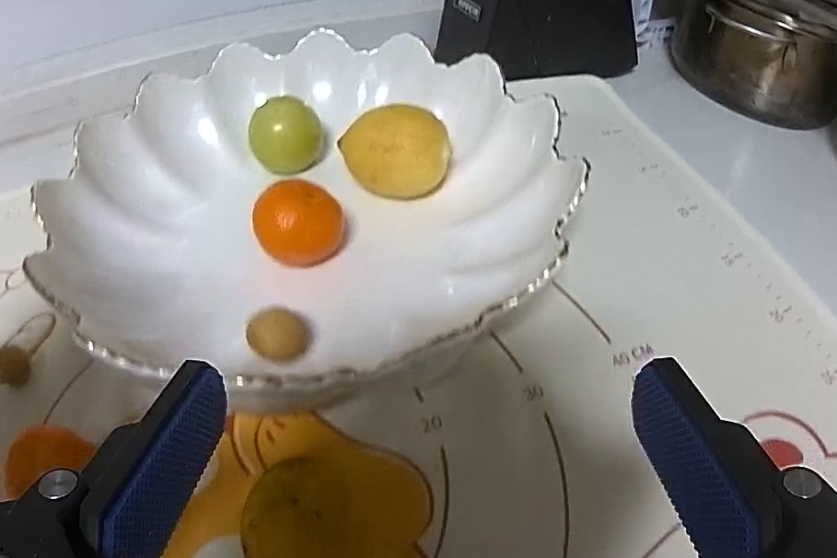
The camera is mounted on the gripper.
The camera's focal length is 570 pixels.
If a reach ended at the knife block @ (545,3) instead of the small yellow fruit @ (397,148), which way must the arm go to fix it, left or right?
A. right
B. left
B

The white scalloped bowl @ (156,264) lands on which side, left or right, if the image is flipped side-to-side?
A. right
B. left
A

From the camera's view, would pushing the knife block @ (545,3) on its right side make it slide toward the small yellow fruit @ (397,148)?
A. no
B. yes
B

